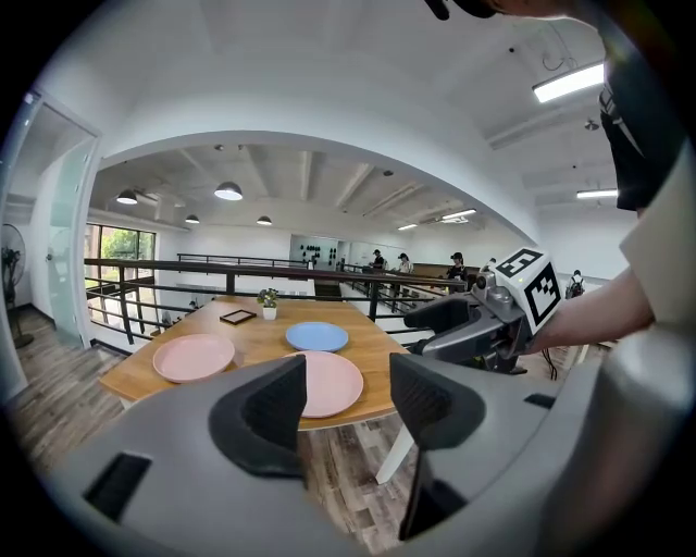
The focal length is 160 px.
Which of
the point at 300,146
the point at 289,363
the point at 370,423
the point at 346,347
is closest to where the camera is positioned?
the point at 289,363

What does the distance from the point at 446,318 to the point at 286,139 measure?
1756 mm

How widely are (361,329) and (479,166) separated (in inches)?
113.30

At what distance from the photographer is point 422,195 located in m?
4.46

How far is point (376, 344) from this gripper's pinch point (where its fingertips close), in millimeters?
613

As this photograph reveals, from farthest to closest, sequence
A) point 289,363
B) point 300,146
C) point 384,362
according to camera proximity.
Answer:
1. point 300,146
2. point 384,362
3. point 289,363

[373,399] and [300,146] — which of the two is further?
[300,146]

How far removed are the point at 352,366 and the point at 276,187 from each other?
6.08 m

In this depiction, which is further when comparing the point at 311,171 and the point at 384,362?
the point at 311,171

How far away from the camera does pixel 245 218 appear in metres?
4.87

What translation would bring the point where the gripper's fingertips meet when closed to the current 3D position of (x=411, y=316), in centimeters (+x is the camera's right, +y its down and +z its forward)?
(8.3, 0.3, 11.9)

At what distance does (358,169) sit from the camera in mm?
3873

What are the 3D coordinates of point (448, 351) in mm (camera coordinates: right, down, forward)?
(99, 75, 142)

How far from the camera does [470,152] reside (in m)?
1.72

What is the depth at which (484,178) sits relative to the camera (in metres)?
1.85

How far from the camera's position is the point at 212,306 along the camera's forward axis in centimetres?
78.9

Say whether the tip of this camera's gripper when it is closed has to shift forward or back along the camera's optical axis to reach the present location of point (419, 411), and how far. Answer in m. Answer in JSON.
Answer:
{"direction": "back", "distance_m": 0.051}

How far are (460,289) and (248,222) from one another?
6099mm

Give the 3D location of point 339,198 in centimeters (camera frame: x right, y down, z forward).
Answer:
(-35.5, -289.5, 563.8)

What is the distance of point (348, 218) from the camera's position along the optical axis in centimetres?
582.0

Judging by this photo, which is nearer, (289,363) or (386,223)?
(289,363)

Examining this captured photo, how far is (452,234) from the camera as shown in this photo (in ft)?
17.29

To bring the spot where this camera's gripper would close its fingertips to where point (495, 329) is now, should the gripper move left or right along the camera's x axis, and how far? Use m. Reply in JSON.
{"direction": "right", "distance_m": 0.149}

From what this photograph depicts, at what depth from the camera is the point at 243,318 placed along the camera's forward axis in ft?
2.34

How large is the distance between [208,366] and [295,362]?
0.50m

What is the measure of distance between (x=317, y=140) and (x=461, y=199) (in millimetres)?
2013

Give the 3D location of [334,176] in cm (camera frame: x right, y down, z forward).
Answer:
(-44.9, -299.5, 440.2)
